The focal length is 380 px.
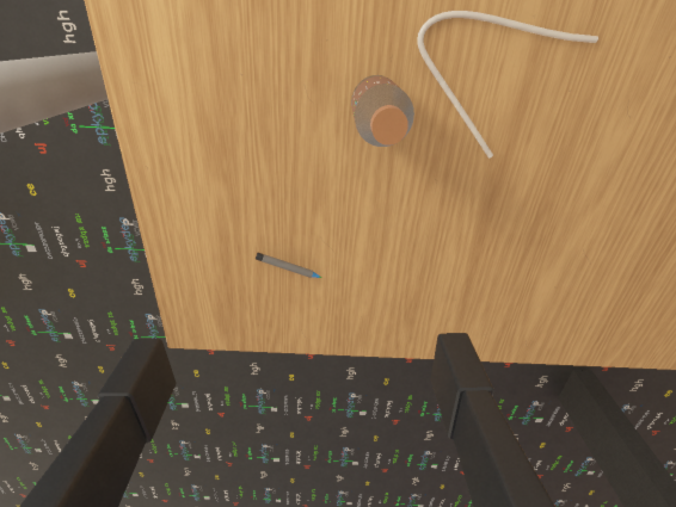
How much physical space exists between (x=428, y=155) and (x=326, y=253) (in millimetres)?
184

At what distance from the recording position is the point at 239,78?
408 mm

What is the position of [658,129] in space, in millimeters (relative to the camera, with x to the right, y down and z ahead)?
(366, -142, 443)

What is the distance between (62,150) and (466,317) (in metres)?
1.144

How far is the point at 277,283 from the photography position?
1.802 ft

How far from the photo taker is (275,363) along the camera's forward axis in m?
1.482

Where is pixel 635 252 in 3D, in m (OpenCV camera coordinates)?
(0.407, -0.002, 0.528)

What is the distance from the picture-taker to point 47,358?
146.1 centimetres

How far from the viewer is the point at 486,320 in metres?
0.589

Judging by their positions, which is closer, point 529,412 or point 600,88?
point 600,88

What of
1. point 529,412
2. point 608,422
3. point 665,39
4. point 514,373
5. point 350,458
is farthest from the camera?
point 350,458

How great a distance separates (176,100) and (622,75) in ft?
1.598

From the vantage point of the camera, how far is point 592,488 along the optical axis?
77.27 inches

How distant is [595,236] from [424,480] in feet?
6.020

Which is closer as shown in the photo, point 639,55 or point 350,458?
point 639,55

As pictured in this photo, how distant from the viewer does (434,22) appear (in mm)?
380

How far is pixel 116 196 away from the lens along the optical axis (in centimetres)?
111.2

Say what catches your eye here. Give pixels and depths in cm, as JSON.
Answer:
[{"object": "bottle", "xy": [381, 111], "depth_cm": 30.8}, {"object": "pen", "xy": [287, 265], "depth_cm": 52.2}]
